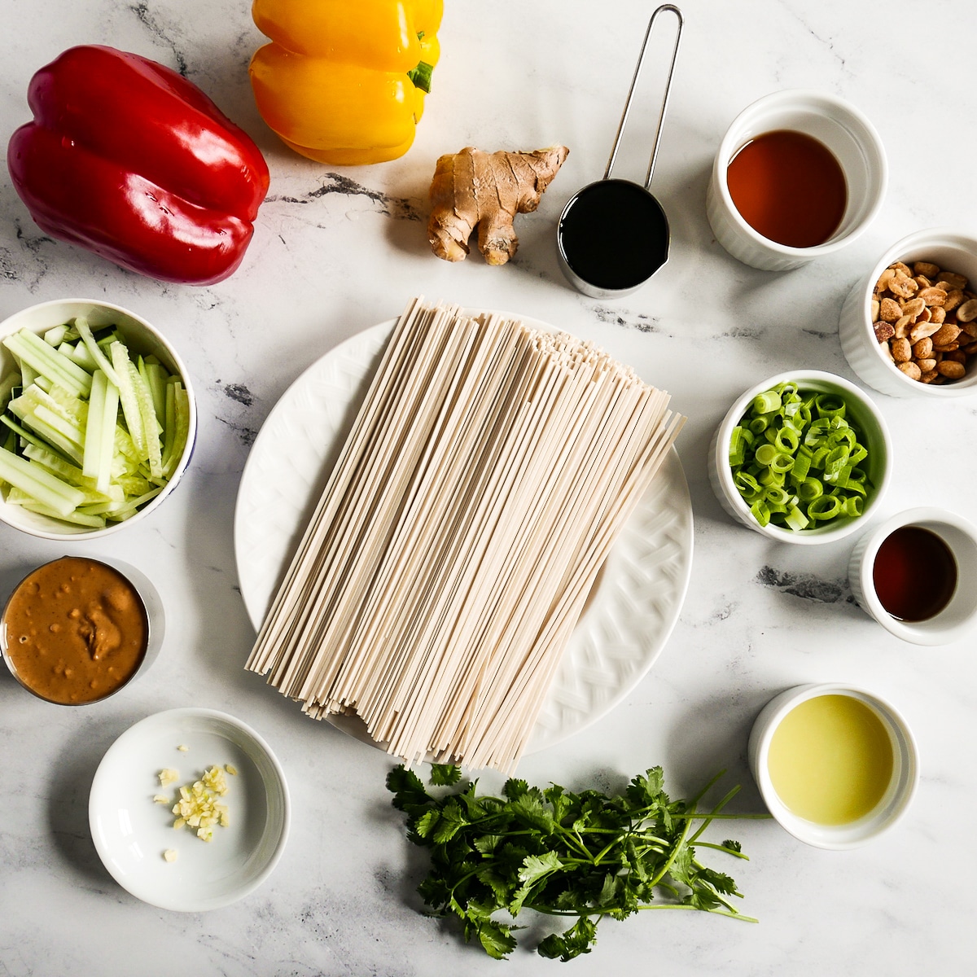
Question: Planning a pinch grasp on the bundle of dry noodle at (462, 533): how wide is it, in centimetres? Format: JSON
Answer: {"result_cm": 12.0}

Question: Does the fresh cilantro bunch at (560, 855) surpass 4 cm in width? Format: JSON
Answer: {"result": true}

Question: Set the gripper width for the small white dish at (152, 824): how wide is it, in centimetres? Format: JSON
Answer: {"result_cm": 9.3}

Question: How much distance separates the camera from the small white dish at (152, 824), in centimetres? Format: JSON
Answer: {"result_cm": 46.1}

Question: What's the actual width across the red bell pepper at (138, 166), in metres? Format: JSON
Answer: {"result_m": 0.083}

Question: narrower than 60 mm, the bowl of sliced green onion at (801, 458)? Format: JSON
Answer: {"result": false}

